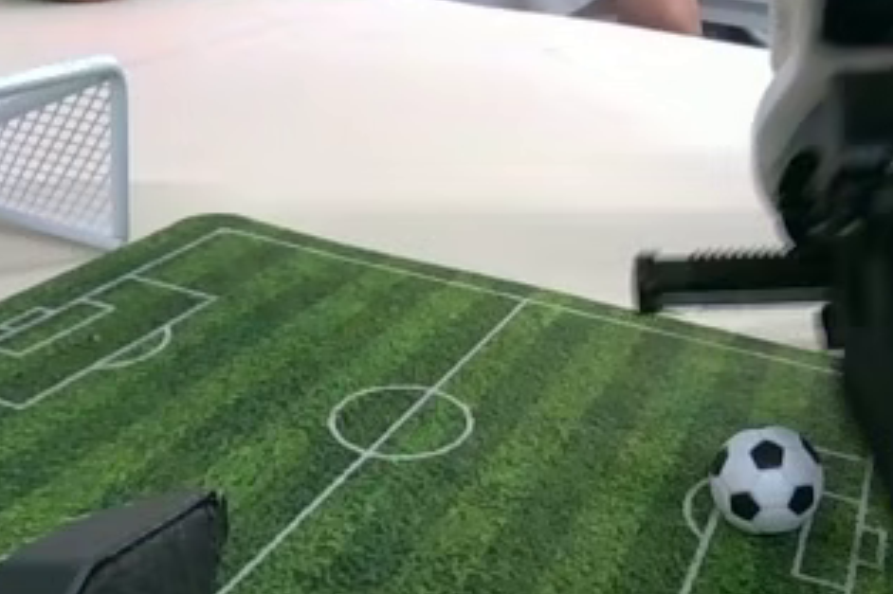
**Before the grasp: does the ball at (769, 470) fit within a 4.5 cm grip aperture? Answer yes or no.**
Yes.

